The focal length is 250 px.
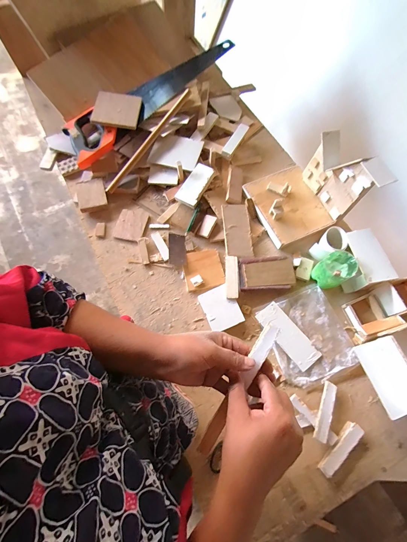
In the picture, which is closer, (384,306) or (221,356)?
(221,356)

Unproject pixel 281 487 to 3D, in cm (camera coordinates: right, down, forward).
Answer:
(12.3, 34.2, 39.7)

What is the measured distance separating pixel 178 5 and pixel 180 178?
0.504 m

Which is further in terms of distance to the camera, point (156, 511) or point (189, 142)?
point (189, 142)

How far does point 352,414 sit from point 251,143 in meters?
0.627

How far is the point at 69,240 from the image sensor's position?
4.524ft

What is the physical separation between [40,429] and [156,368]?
144 mm

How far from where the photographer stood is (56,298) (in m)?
0.318

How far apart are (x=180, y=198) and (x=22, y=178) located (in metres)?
1.407

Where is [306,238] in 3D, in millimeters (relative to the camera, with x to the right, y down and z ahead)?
(227, -72, 554)

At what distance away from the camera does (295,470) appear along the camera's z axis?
1.333 ft

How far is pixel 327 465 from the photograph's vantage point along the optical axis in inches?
15.75

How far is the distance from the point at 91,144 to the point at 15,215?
3.720 ft

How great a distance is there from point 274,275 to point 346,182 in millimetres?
218

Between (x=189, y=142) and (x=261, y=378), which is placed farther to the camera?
(x=189, y=142)

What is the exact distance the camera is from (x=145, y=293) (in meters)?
0.498

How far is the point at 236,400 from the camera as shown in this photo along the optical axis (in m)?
0.292

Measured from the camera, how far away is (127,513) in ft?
0.662

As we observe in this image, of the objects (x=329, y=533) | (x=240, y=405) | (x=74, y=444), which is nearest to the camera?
(x=74, y=444)

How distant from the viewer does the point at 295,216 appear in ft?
1.797

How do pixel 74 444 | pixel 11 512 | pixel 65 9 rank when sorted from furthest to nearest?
pixel 65 9, pixel 74 444, pixel 11 512

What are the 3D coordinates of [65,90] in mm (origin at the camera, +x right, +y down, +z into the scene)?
(-336, -442, 614)

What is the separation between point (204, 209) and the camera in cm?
55.5
